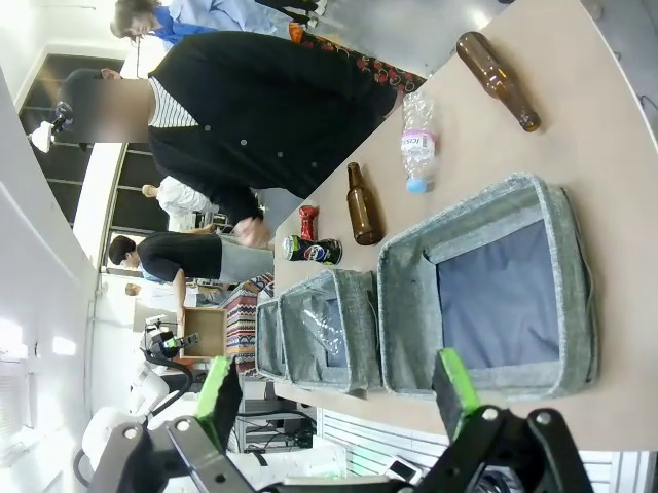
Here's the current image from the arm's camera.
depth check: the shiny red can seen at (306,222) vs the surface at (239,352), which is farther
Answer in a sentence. Of the shiny red can seen at (306,222) and the surface at (239,352), the one with the larger depth is the surface at (239,352).
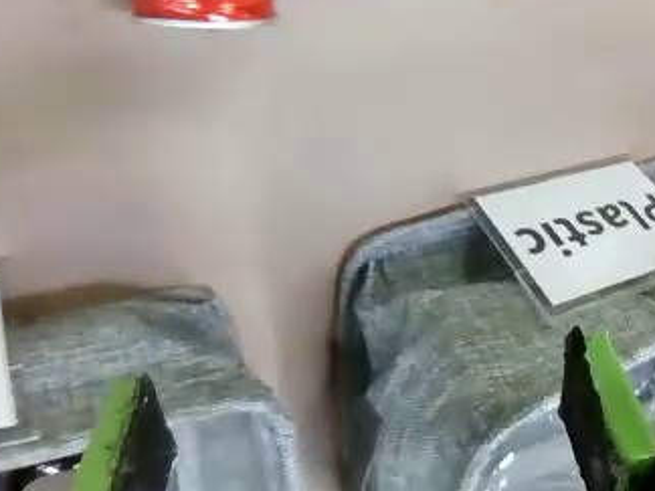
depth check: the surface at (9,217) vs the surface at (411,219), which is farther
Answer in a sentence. Of the surface at (9,217) and the surface at (411,219), the one with the larger depth is the surface at (411,219).
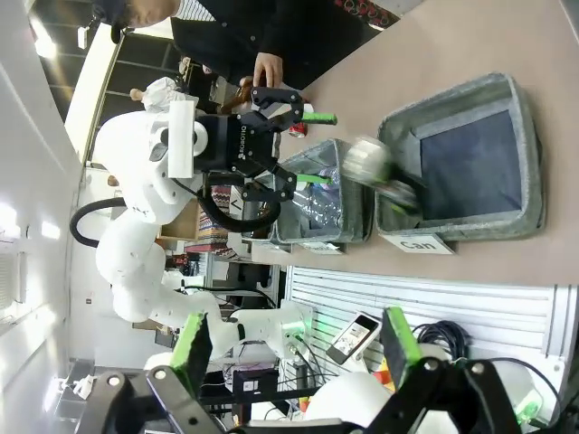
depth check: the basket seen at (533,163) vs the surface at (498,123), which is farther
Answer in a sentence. Of the basket seen at (533,163) and the surface at (498,123), the one with the larger depth is the surface at (498,123).
